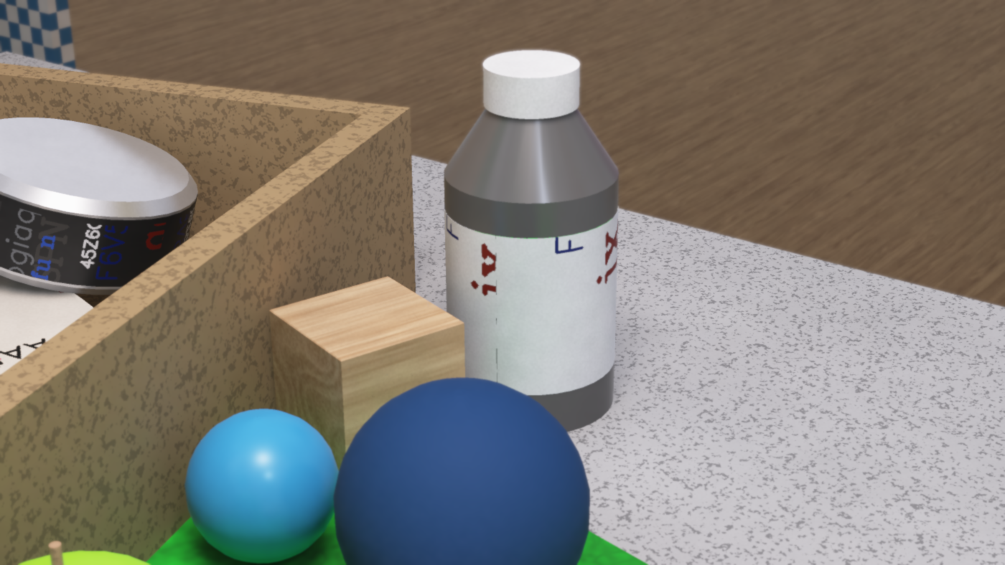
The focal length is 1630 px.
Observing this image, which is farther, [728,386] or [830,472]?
[728,386]

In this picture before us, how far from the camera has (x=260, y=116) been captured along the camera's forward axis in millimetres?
607

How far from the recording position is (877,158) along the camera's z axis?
139.04 inches

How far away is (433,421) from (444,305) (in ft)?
0.719

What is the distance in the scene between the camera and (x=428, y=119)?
12.441 feet

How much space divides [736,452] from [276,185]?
170 millimetres

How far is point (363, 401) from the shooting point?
0.488 meters

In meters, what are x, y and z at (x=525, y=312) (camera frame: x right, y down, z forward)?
(0.007, 0.009, 0.509)

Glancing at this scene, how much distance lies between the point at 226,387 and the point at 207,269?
42 millimetres

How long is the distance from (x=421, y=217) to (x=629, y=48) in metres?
3.692

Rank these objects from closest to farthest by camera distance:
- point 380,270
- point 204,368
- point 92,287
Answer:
point 204,368 < point 92,287 < point 380,270

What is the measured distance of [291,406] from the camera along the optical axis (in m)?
0.514

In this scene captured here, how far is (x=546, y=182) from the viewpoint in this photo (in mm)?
495

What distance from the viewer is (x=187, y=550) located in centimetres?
46.5

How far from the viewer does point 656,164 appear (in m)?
3.503

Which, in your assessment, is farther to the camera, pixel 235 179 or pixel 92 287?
pixel 235 179

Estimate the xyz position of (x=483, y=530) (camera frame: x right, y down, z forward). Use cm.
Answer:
(-0.5, 6.0, 39.1)
